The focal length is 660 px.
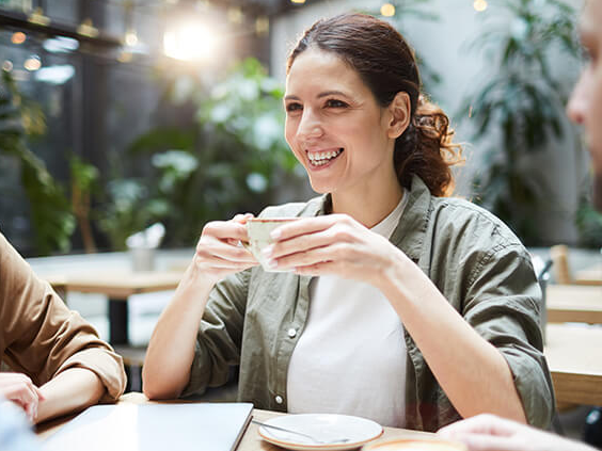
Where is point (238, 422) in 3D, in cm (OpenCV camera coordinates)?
(-11, 33, 111)

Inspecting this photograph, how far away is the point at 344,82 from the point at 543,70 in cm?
445

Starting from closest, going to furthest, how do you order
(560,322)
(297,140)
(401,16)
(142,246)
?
(297,140) < (560,322) < (142,246) < (401,16)

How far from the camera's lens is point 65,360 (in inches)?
55.3

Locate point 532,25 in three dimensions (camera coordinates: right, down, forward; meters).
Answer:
(1.97, -1.71, 5.56)

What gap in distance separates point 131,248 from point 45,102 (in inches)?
89.9

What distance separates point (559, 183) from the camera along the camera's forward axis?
5.97 m

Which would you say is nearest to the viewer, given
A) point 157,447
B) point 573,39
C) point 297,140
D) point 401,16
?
point 157,447

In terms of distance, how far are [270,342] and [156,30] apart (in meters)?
5.50

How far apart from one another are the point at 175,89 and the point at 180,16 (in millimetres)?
728

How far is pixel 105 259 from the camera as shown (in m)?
5.90

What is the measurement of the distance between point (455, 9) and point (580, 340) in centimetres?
517

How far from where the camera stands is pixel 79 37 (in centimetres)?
357

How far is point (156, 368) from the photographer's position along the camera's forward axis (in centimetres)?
142

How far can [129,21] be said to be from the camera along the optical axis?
17.6 feet

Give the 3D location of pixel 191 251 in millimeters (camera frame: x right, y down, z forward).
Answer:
(-1117, 261, 6697)

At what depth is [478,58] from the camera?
6.33 metres

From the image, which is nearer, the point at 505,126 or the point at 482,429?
the point at 482,429

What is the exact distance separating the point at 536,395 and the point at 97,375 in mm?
847

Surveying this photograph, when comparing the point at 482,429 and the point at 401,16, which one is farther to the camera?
the point at 401,16

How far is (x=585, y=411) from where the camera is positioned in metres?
3.80

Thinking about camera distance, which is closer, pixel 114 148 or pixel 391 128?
pixel 391 128

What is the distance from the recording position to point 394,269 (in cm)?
113
